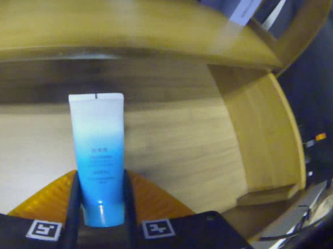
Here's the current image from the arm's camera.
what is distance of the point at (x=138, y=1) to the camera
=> Approximately 15.2 cm.
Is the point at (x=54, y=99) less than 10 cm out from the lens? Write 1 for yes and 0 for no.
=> 0
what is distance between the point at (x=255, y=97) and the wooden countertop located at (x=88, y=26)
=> Approximately 22.1 cm.
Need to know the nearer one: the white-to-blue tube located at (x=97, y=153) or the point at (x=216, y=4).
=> The white-to-blue tube located at (x=97, y=153).
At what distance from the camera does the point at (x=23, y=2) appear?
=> Approximately 9.6 cm.
